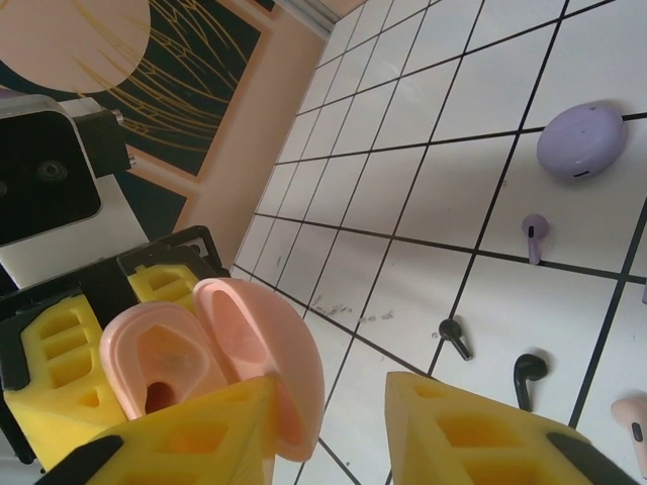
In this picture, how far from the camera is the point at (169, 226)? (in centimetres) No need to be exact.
About 74 centimetres from the camera.
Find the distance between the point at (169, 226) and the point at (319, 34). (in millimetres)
Estimated: 497 millimetres.
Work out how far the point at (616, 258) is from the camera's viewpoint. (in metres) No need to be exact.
It's roughly 0.22 metres from the lens.
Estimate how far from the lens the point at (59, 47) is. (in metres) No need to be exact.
It's roughly 0.63 metres from the lens.
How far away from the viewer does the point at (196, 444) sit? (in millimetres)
Roughly 72 millimetres.
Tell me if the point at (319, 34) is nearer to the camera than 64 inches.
Yes.
